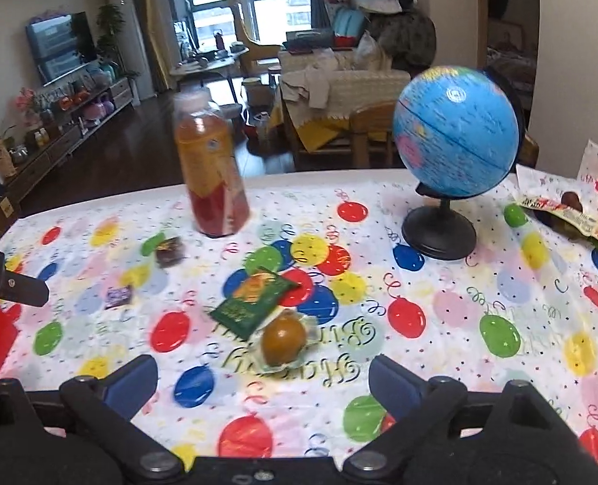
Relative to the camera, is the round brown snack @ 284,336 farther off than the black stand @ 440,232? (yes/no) no
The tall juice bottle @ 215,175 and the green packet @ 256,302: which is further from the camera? the tall juice bottle
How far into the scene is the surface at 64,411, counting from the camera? 6.7 centimetres
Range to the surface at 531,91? 246.2 centimetres
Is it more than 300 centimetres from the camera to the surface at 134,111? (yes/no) yes
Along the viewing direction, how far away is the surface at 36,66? 237.5 centimetres
